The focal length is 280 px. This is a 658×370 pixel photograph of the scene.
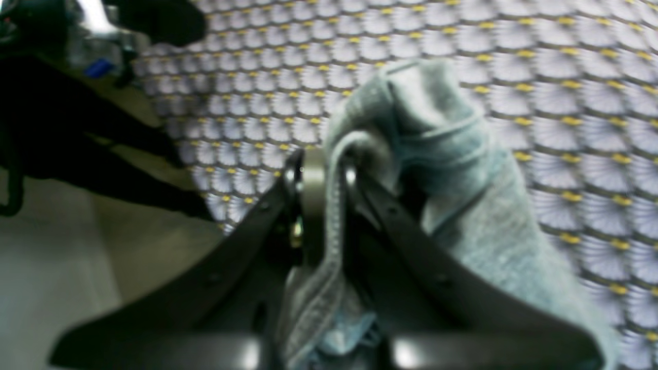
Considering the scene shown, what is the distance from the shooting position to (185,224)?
4.075ft

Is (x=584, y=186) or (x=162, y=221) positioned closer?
(x=584, y=186)

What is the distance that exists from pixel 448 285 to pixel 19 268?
1734 millimetres

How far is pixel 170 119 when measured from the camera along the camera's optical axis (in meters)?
0.317

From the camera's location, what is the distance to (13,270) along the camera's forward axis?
1.125 metres

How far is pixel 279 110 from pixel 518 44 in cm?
20.4

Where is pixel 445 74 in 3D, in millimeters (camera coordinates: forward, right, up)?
(113, 46, 45)

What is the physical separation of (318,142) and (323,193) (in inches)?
6.41

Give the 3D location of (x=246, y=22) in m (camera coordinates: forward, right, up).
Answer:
(0.306, -0.091, 0.178)

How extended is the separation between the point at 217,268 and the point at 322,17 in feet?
0.926

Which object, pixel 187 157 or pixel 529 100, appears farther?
pixel 187 157

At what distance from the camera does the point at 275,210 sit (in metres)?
0.084

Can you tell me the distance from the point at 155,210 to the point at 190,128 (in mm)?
1217

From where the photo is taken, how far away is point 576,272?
0.581 ft

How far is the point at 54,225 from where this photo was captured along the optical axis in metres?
1.320

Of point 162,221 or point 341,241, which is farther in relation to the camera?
point 162,221

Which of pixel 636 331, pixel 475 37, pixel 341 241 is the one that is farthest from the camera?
pixel 475 37

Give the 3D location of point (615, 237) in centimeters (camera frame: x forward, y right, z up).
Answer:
(17.4, 17.9, -3.2)

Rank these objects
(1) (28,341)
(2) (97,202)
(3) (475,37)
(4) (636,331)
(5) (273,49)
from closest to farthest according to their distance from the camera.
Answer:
(4) (636,331), (3) (475,37), (5) (273,49), (1) (28,341), (2) (97,202)

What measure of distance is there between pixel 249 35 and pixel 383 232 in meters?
0.303

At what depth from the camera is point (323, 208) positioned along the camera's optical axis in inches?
3.85

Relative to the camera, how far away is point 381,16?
0.255 meters

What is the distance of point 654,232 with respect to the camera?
168 millimetres
